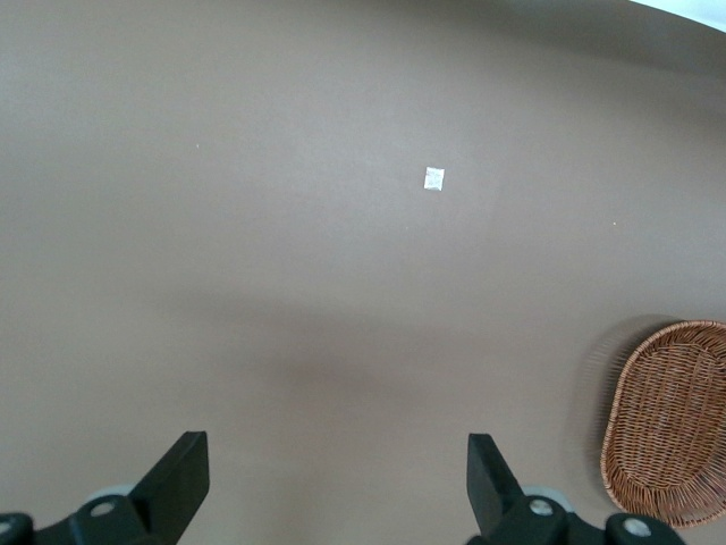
Query: What's the depth to the spot at pixel (551,385)?
Options: 208.4cm | 94.1cm | 140.0cm | 63.2cm
Result: 63.2cm
Query: What distance separates the spot at pixel (354,424) from the camera?
Options: 63.1cm | 42.2cm
Result: 63.1cm
Query: What's the camera depth reading for the spot at pixel (142,193)?
Options: 128.7cm | 86.3cm | 57.9cm
Result: 57.9cm
Query: What distance is the spot at pixel (155,45) from the camera at?
Options: 55.3cm | 19.9cm | 92.2cm | 33.2cm
Result: 55.3cm
Query: Looking at this photo, what's the depth of the spot at pixel (381,76)?
Options: 56.6cm | 31.4cm
Result: 56.6cm
Query: From this vantage point, how far off is the spot at pixel (79,125)?
Options: 56.5cm | 24.1cm | 86.4cm | 36.9cm
Result: 56.5cm
Query: Estimate the distance that separates the spot at pixel (155,45) and the spot at pixel (79,125).
Options: 1.8cm | 7.2cm | 14.2cm | 3.6cm
Result: 14.2cm
